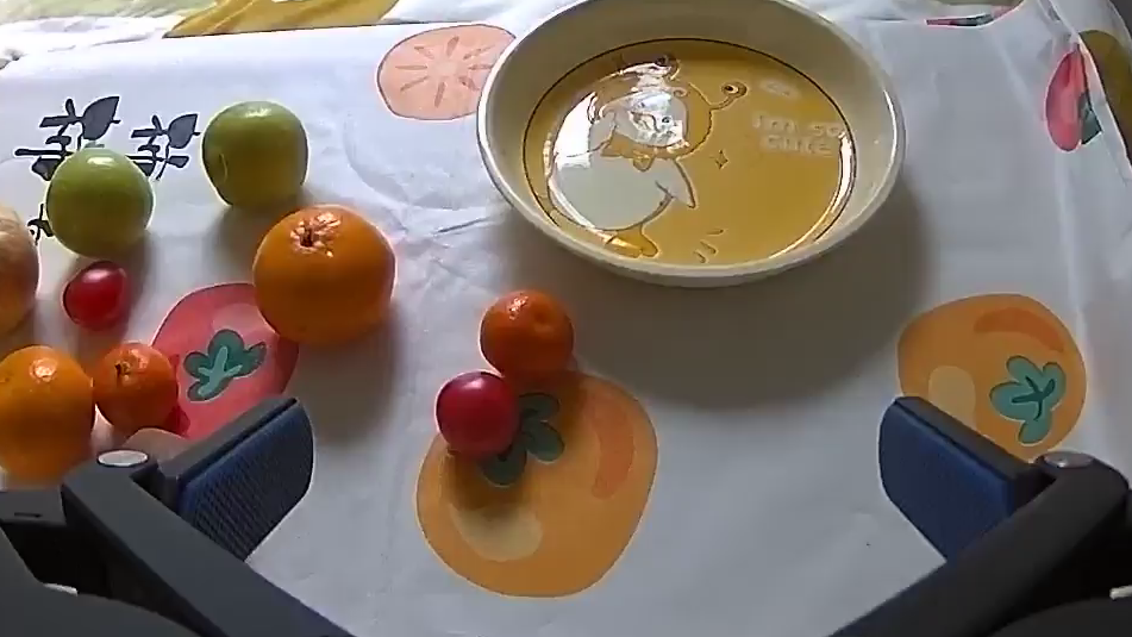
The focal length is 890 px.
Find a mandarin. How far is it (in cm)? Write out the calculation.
Pixel: (526, 336)
Edge pixels: (520, 290), (534, 388)
Apparent span = sqrt((534 - 520)^2 + (388 - 290)^2) = 99 px
Actual span: about 3.9 cm
Depth = focal length * actual span / apparent span = 890 * 3.9 / 99 = 35.1 cm
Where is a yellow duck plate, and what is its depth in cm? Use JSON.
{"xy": [693, 133], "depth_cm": 43.6}
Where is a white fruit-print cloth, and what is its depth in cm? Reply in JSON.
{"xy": [756, 369], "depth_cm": 35.4}
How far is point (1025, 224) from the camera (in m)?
0.394
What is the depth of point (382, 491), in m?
0.323
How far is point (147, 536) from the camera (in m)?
0.071
